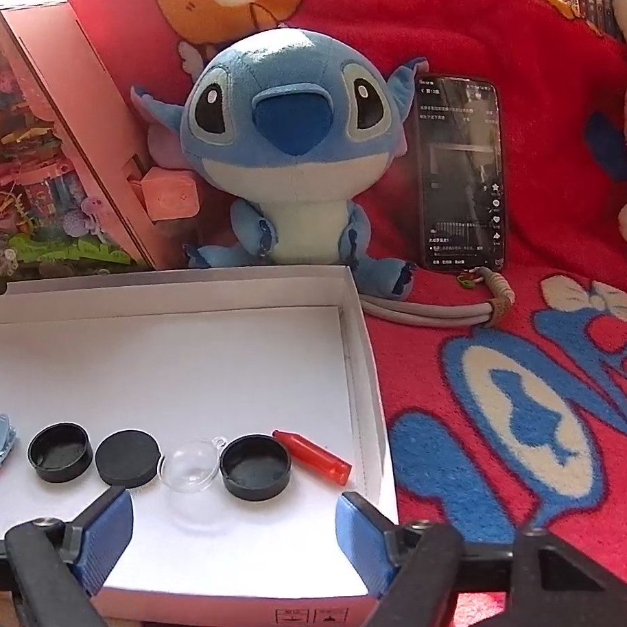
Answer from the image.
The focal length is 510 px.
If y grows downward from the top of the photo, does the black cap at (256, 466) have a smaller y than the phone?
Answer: no
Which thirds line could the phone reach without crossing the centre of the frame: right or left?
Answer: right
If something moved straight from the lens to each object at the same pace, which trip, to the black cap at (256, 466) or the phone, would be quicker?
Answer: the black cap
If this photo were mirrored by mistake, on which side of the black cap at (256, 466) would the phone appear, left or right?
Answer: left
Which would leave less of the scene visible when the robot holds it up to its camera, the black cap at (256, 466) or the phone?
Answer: the phone
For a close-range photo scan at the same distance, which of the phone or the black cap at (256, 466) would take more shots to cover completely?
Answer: the phone
